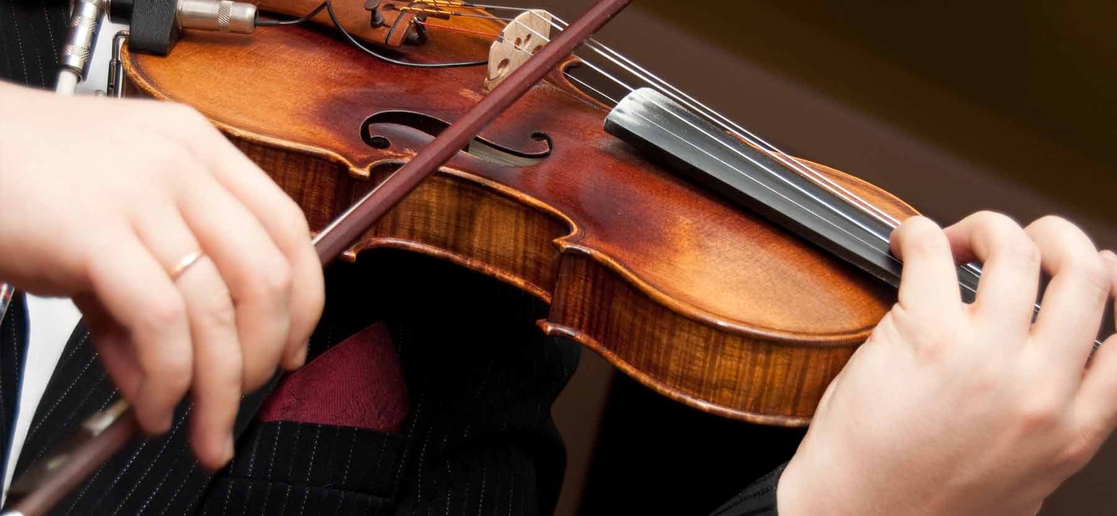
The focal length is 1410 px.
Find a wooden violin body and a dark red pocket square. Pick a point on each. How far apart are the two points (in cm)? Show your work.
Wooden violin body: at (543, 210), depth ~ 54.0 cm
Dark red pocket square: at (345, 387), depth ~ 57.1 cm
Offset across the image ~ 10.6 cm
Depth offset = 57.1 - 54.0 = 3.1 cm
Straight-line distance = sqrt(offset across the image**2 + depth offset**2) = sqrt(10.6**2 + 3.1**2) = 11.0 cm
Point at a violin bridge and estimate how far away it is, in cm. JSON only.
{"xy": [516, 45], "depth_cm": 61.2}
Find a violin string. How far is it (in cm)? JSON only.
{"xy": [759, 143], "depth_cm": 61.2}
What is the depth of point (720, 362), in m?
0.50
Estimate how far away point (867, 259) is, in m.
0.52
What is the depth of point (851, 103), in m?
0.80
